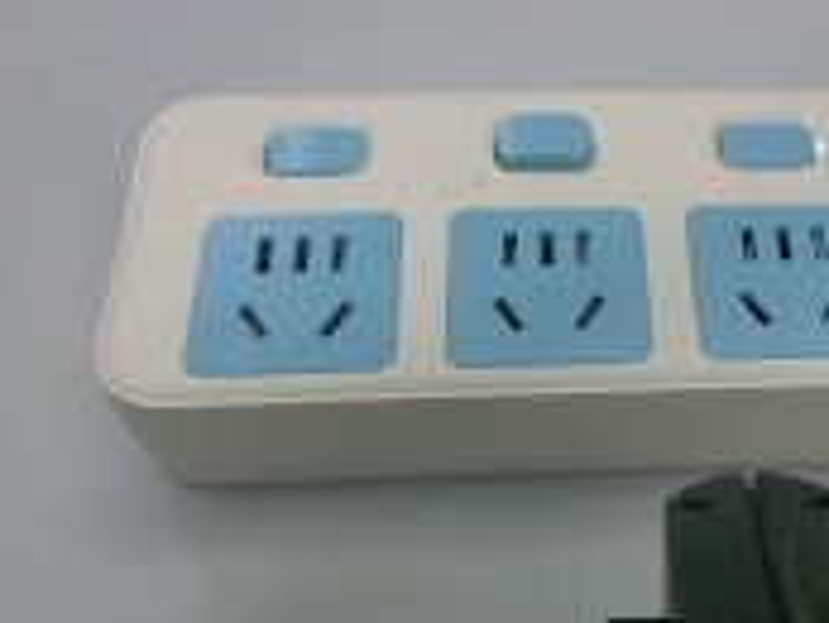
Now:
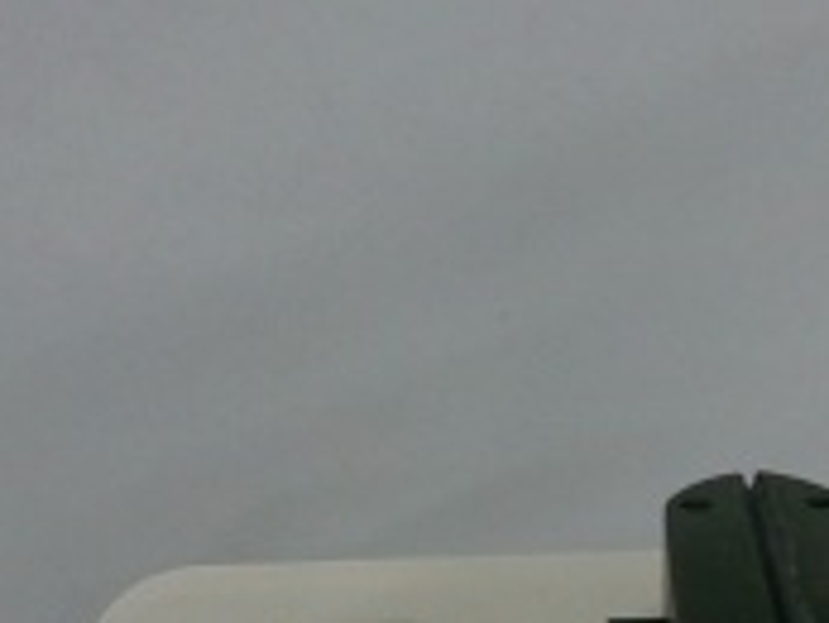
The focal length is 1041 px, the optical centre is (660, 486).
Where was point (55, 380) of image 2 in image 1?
[95, 74]
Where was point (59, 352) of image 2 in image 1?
[98, 59]
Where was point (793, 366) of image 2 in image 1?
[601, 75]
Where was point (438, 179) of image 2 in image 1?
out of view
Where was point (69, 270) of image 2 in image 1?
[104, 15]
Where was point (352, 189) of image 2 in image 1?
out of view
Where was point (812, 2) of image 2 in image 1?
out of view
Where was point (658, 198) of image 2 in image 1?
out of view
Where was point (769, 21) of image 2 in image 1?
out of view
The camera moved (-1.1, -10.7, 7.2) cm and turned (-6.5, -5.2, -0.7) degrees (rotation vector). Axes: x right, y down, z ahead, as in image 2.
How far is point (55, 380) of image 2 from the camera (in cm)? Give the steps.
Same point in image 1: (95, 74)
Lens distortion: small
Corrected for the turn = (95, 74) rotated by (6.5, 5.2, 0.7) degrees = (192, -54)
Parallax in y = -54 - 380 = -434 px
Pixels from centre = -54 - 486 = -540 px
Depth = (focal length · move down - pixels from centre · move ahead) / parallax = (1041 · (-10.7) - (-540) · 7.2) / (-434) = (-11138.7 - (-3888)) / (-434) = -7250.7 / (-434) = 16.7 cm
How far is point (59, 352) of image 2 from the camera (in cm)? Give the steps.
Same point in image 1: (98, 59)
Lens distortion: small
Corrected for the turn = (98, 59) rotated by (6.5, 5.2, 0.7) degrees = (194, -70)
Parallax in y = -70 - 352 = -422 px
Pixels from centre = -70 - 486 = -556 px
Depth = (focal length · move down - pixels from centre · move ahead) / parallax = (1041 · (-10.7) - (-556) · 7.2) / (-422) = (-11138.7 - (-4003.2)) / (-422) = -7135.5 / (-422) = 16.9 cm
